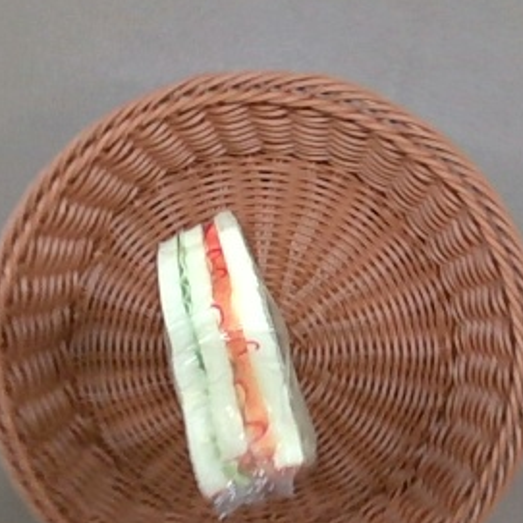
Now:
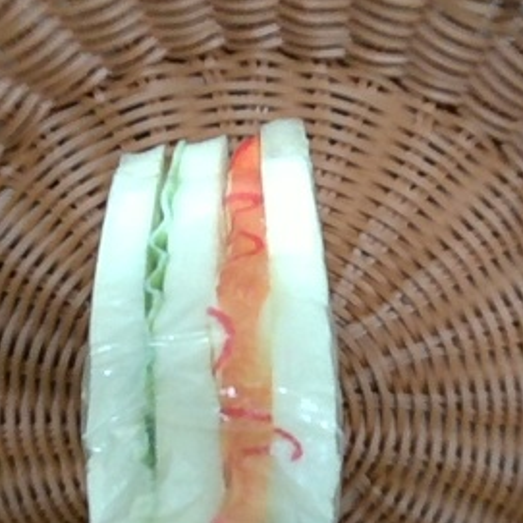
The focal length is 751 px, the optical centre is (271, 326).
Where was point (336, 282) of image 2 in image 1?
[284, 271]
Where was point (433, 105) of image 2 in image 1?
[314, 163]
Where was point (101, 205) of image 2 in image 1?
[151, 261]
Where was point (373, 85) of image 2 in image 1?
[280, 160]
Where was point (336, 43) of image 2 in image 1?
[254, 145]
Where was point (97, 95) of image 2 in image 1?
[135, 202]
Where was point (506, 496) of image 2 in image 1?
[408, 365]
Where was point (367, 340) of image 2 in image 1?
[310, 297]
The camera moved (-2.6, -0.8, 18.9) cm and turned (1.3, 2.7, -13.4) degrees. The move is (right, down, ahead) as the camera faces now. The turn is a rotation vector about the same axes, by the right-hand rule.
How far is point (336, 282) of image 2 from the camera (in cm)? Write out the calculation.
Same point in image 1: (284, 271)
Lens distortion: small
Corrected for the turn = (284, 271) rotated by (-1.3, -2.7, 13.4) degrees = (259, 288)
Disparity in x = 259 − 336 = -77 px
Pixels from centre = 259 − 271 = -12 px
Depth = (focal length × move right − pixels from centre × move ahead) ÷ disparity = (751 × (-2.6) − (-12) × 18.9) ÷ (-77) = (-1952.6 − (-226.8)) ÷ (-77) = -1725.8 ÷ (-77) = 22.4 cm
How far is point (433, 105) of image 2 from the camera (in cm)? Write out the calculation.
Same point in image 1: (314, 163)
Lens distortion: small
Corrected for the turn = (314, 163) rotated by (-1.3, -2.7, 13.4) degrees = (313, 191)
Disparity in x = 313 − 433 = -120 px
Pixels from centre = 313 − 271 = 42 px
Depth = (focal length × move right − pixels from centre × move ahead) ÷ disparity = (751 × (-2.6) − 42 × 18.9) ÷ (-120) = (-1952.6 − 793.8) ÷ (-120) = -2746.4 ÷ (-120) = 22.9 cm
